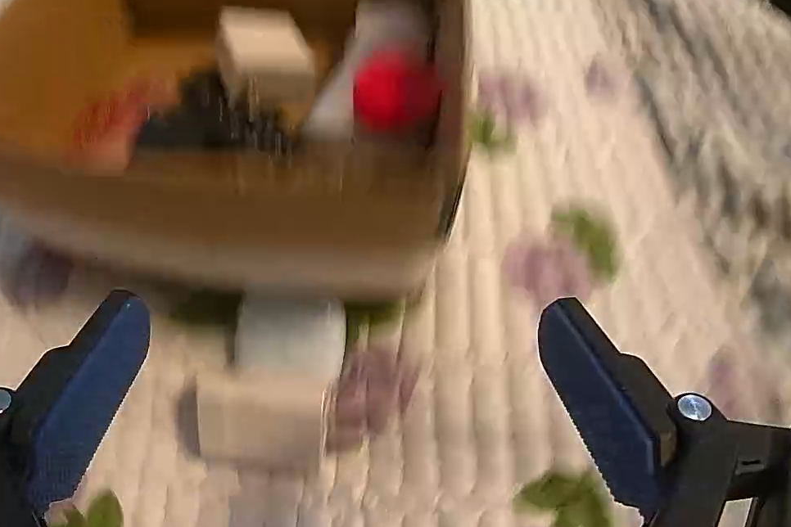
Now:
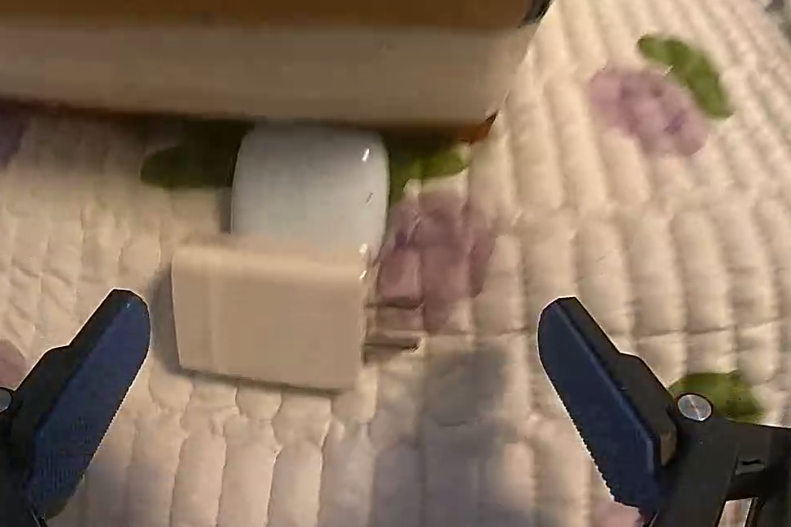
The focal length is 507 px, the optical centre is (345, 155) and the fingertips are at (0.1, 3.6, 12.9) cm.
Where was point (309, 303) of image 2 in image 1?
[291, 411]
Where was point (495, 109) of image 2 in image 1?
[424, 279]
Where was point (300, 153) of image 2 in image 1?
[282, 315]
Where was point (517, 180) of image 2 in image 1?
[437, 331]
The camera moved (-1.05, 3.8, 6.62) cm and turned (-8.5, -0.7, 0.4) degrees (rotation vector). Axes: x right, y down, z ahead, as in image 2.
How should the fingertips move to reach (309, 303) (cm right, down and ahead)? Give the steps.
In image 1: (291, 411)
Lens distortion: too large to triangulate
Estimated depth ~ 12.6 cm
Right of the camera = (x - centre x) * depth / focal length = (309 - 345) * 12.6 / 507 = -0.9 cm
Down from the camera = (y - centre y) * depth / focal length = (303 - 155) * 12.6 / 507 = 3.7 cm
From the fingertips = (right, down, depth) - fingertips = (-0.9, 3.7, 12.6) - (0.1, 3.6, 12.9) = (-1.0, 0.1, -0.3) cm
Would closing now pinch that exact spot? yes
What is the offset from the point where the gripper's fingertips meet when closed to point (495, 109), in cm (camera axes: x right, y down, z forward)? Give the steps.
In image 1: (424, 279)
Lens distortion: too large to triangulate
Estimated depth ~ 15.1 cm
Right of the camera = (x - centre x) * depth / focal length = (495 - 345) * 15.1 / 507 = 4.5 cm
Down from the camera = (y - centre y) * depth / focal length = (109 - 155) * 15.1 / 507 = -1.4 cm
From the fingertips = (right, down, depth) - fingertips = (4.5, -1.4, 15.1) - (0.1, 3.6, 12.9) = (4.4, -5.0, 2.2) cm
Would closing now pinch that exact spot? no
